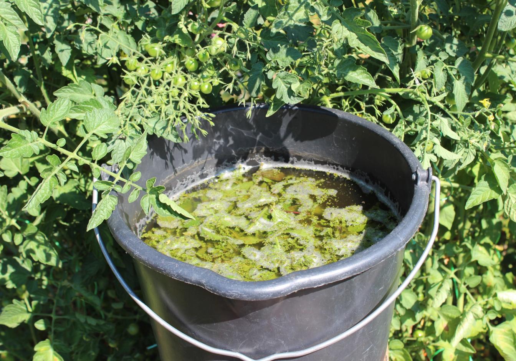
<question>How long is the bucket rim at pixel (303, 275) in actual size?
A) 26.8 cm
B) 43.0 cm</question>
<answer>A) 26.8 cm</answer>
